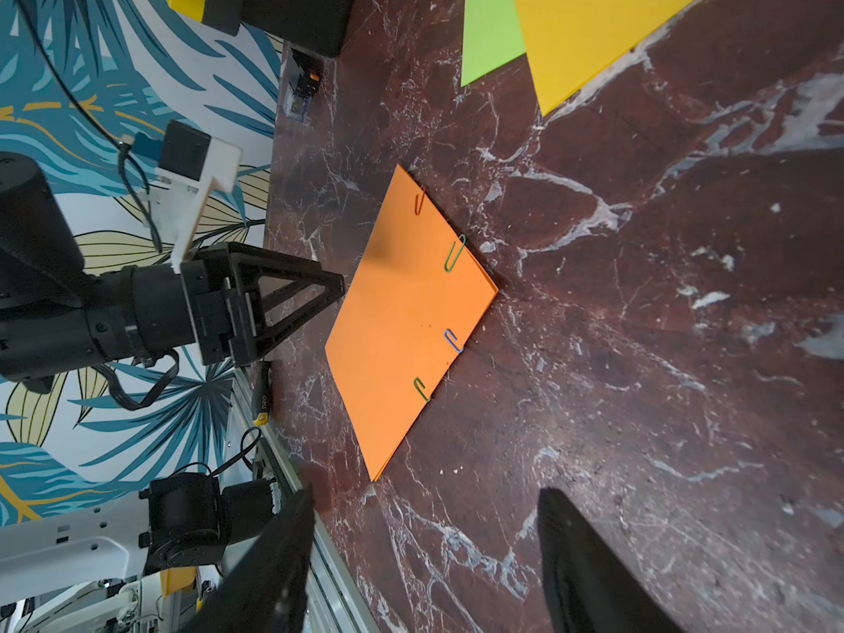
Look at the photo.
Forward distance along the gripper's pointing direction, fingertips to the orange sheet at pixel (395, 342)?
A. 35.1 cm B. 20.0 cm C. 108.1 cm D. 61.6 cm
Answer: B
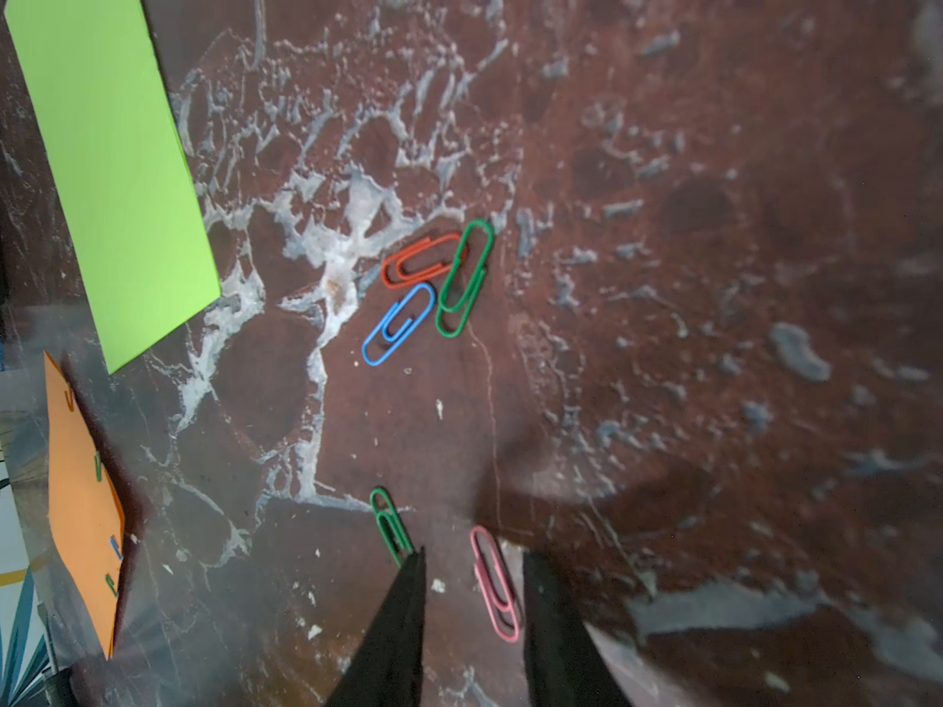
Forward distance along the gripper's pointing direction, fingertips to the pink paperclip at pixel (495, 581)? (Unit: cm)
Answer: 0.6 cm
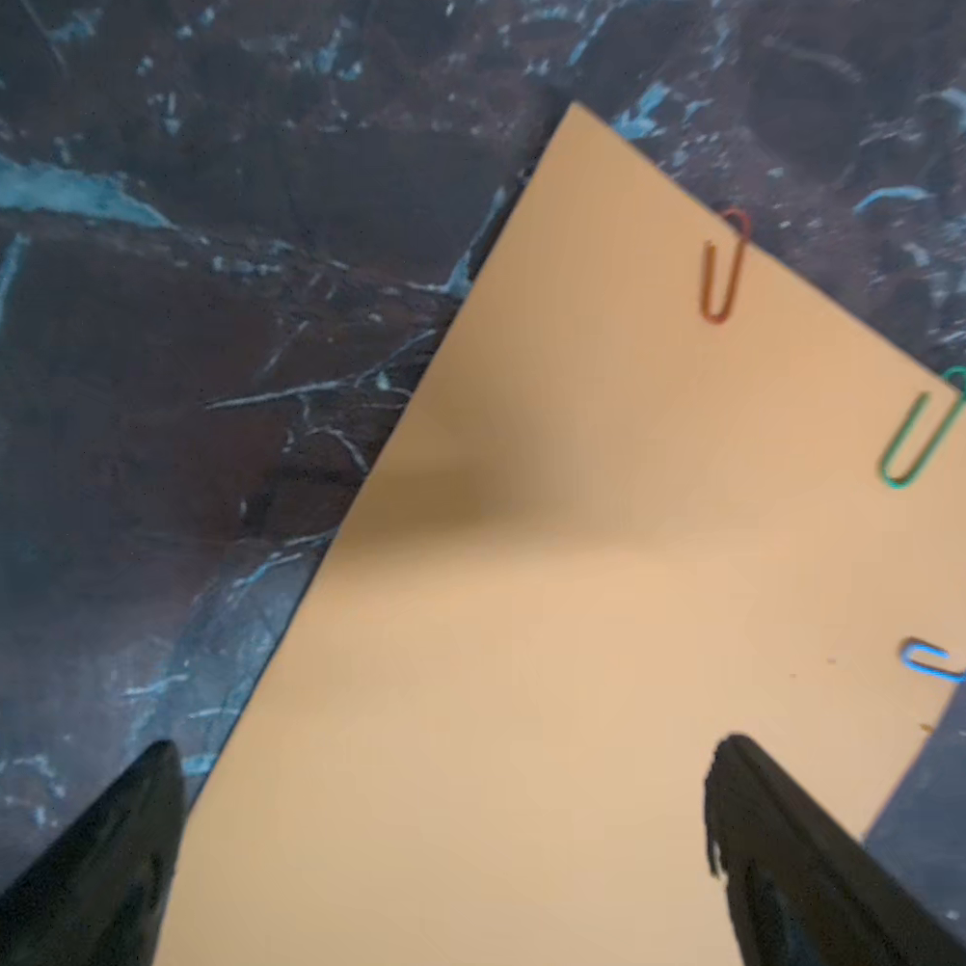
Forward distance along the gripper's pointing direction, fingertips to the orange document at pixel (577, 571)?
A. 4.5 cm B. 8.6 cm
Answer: A
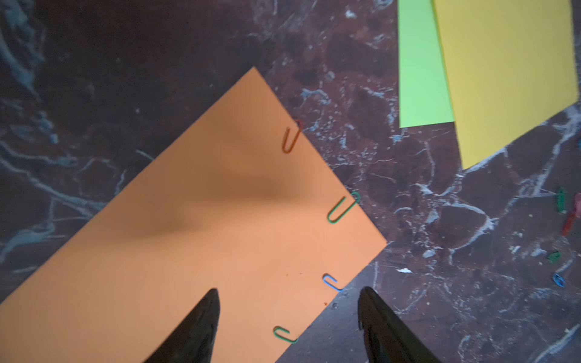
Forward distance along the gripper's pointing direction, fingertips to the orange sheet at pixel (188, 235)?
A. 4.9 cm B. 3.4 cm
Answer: B
